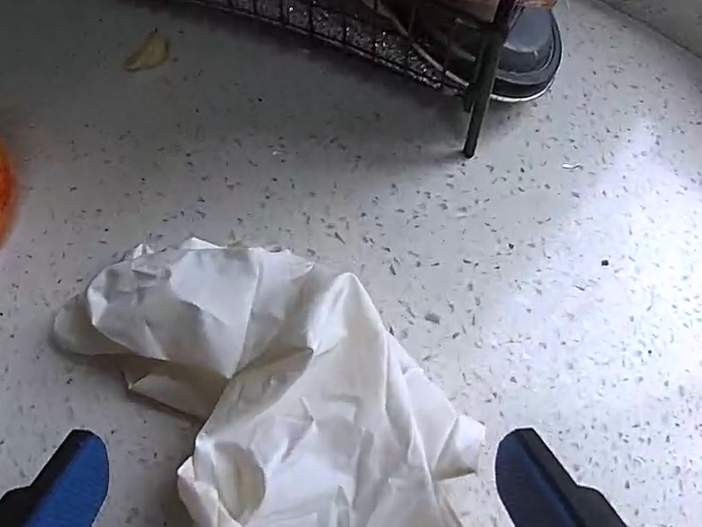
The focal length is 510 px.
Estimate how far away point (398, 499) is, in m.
0.110
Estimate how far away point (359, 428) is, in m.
0.116
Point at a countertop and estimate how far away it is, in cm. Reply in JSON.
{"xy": [298, 155], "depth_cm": 17.8}
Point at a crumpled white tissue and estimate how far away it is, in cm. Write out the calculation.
Location: (298, 442)
Edges: (179, 492), (414, 360)
Size in pixels = sqrt((414 - 179)^2 + (492 - 360)^2) = 270 px
Real size ≈ 6.3 cm
Depth = focal length * real size / size in pixels = 510 * 6.3 / 270 = 11.9 cm
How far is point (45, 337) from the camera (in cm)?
15.7
